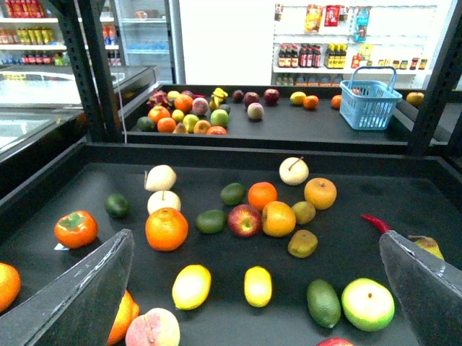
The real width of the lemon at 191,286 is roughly 2.8 in.
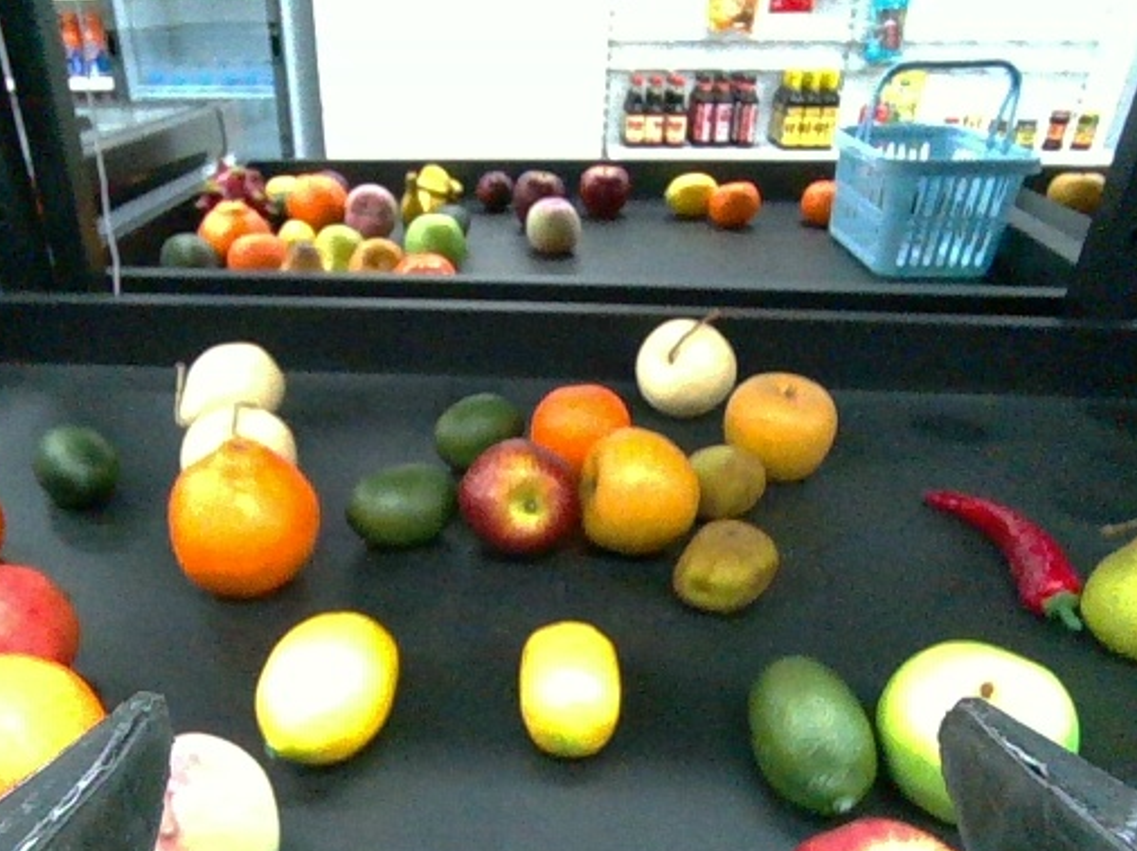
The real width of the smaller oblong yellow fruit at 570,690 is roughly 2.3 in.
